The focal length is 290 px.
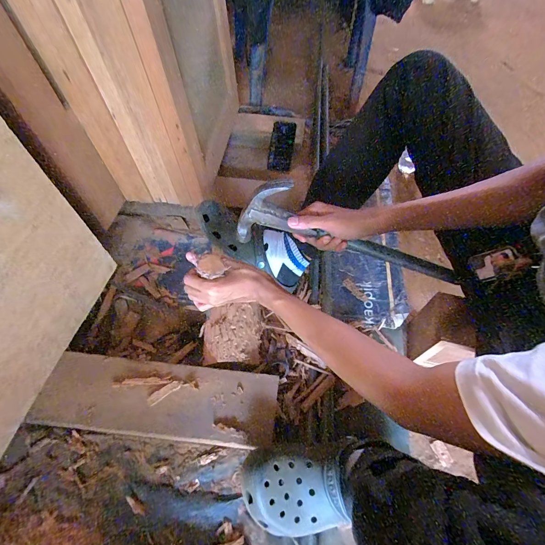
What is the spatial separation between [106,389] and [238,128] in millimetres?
844

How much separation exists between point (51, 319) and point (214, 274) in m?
0.294

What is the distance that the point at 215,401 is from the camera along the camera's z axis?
0.500 metres

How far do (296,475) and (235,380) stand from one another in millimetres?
177

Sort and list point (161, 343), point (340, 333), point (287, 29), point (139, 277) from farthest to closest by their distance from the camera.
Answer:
point (287, 29)
point (139, 277)
point (161, 343)
point (340, 333)

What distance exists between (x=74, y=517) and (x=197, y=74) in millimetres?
1182

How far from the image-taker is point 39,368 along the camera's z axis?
0.470 metres

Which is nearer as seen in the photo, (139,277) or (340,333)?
(340,333)

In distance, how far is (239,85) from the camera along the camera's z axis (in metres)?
1.154

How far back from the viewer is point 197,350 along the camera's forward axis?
59.9cm

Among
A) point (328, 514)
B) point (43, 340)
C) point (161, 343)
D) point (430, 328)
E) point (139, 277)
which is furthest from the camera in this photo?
point (139, 277)

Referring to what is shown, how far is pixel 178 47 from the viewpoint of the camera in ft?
2.695

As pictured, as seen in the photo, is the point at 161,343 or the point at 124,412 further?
the point at 161,343

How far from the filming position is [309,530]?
16.28 inches

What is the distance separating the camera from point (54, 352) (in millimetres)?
492

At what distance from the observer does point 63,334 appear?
50.5 centimetres

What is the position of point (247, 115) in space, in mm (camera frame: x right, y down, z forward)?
(-86, -548, 1016)

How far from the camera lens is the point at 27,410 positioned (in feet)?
1.484

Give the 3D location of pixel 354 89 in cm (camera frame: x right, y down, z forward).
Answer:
(34.0, -76.1, 120.7)

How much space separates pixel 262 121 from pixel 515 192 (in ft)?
2.748

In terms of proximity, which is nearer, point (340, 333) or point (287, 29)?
point (340, 333)

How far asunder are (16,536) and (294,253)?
64.3 cm

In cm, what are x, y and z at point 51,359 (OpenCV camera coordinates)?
(-37.1, 14.6, 48.8)
